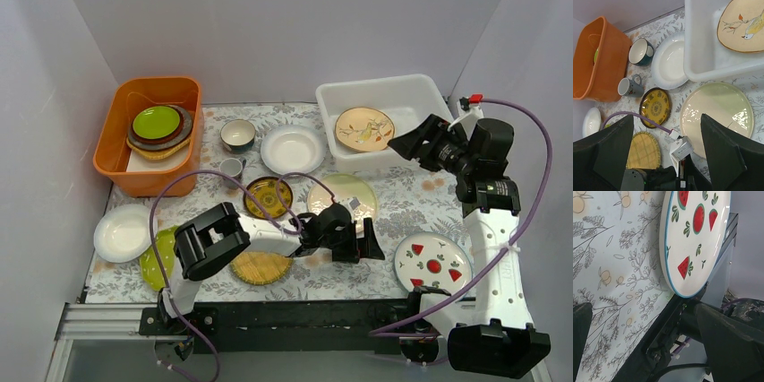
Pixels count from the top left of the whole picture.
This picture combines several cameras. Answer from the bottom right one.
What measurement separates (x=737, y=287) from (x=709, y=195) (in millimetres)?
392

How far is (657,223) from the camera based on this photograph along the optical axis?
19.9cm

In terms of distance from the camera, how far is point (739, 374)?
0.287 ft

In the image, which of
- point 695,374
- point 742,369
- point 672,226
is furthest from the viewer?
point 695,374

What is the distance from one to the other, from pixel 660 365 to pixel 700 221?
23.2 centimetres

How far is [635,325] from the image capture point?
21.3 centimetres

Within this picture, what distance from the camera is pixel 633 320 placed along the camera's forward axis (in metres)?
0.21

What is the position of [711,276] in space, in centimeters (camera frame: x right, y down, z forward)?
(9.4, -2.1, 42.2)

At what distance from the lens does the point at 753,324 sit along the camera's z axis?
0.24m

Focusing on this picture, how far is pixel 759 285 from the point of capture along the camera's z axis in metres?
0.57

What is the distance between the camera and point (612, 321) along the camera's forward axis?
0.18m

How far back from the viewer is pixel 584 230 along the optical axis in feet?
0.41

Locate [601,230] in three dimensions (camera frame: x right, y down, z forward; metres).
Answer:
(-0.052, -0.043, 0.137)

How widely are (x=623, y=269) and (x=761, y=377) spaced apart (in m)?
0.14

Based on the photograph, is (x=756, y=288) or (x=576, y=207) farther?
(x=756, y=288)

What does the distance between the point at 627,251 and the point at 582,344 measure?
0.09m

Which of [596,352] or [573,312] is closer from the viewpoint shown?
[573,312]
